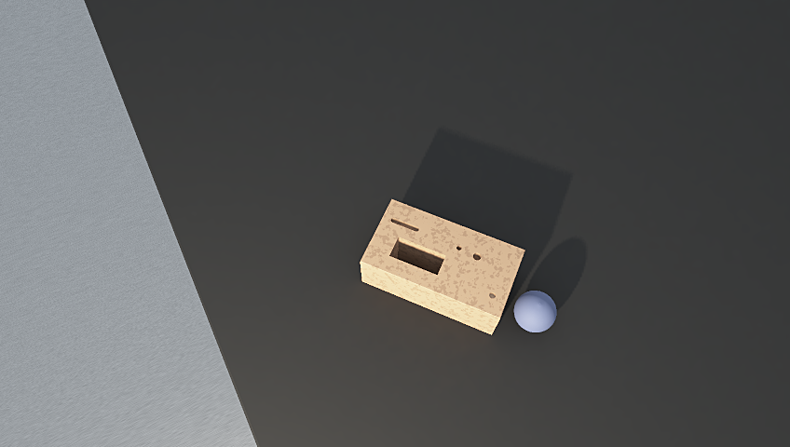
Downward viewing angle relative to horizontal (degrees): 62
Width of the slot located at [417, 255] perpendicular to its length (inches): 0.8
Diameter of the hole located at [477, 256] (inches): 0.3
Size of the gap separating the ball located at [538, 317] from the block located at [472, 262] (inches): 0.3
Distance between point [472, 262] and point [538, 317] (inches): 2.7
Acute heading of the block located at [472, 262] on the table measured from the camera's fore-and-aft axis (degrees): 67
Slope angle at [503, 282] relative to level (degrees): 0
